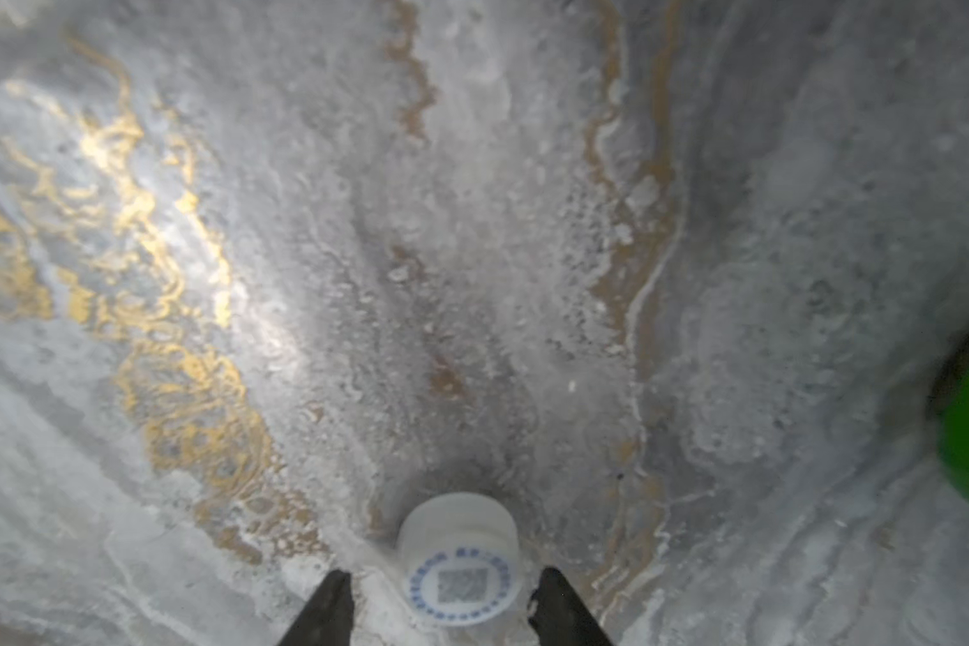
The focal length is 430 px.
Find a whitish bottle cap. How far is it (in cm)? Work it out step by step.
Position in the image: (461, 569)
Endpoints: (447, 493), (470, 625)
Size in pixels = √((470 - 447)² + (625 - 493)²) = 134 px
Real size ≈ 3.0 cm
Depth = focal length × real size / size in pixels = 430 × 3.0 / 134 = 9.6 cm
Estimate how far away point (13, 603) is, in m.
0.11
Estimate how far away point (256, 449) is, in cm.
9.3
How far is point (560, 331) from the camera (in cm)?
8.7
